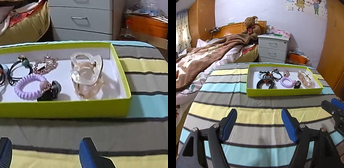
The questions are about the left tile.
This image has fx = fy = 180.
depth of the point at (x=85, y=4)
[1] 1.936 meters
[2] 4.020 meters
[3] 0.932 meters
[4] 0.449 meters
3
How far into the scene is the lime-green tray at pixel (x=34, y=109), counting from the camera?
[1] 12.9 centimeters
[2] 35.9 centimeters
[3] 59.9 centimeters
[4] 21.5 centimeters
4
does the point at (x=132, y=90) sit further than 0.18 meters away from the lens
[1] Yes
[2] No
1
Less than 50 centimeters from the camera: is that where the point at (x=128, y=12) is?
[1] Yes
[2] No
2
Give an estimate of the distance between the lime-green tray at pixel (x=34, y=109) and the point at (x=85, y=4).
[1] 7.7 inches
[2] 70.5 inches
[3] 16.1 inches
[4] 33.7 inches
4
